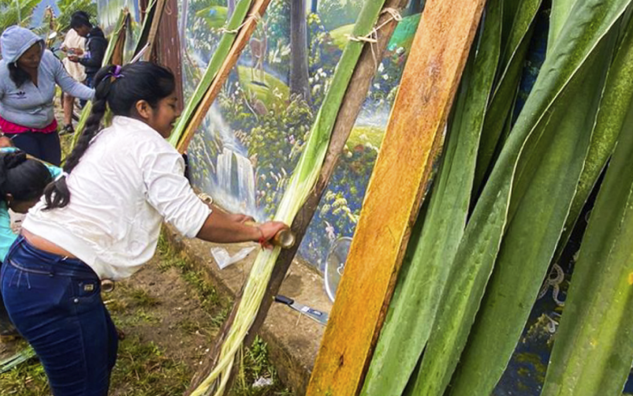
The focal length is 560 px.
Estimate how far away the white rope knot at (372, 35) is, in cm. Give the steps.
Edge pixels: (349, 42), (389, 7)
Actual size ≈ 15.5 cm
Size in the image = √((389 − 349)² + (42 − 7)²) = 53 px
Distance from the camera = focal length × actual size ÷ size in the image = 560 × 15.5 ÷ 53 = 163.8 cm
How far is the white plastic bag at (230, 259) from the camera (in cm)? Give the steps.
Edge pixels: (216, 264), (254, 246)
Actual size ≈ 29.5 cm
Size in the image = √((254 − 216)² + (264 − 246)²) = 42 px
Distance from the camera = focal length × actual size ÷ size in the image = 560 × 29.5 ÷ 42 = 393.3 cm
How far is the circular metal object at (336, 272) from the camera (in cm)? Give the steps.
Edge pixels: (347, 236), (329, 300)
Actual size ≈ 37.7 cm
Size in the image = √((347 − 329)² + (300 − 236)²) = 66 px
Distance from the camera = focal length × actual size ÷ size in the image = 560 × 37.7 ÷ 66 = 319.9 cm
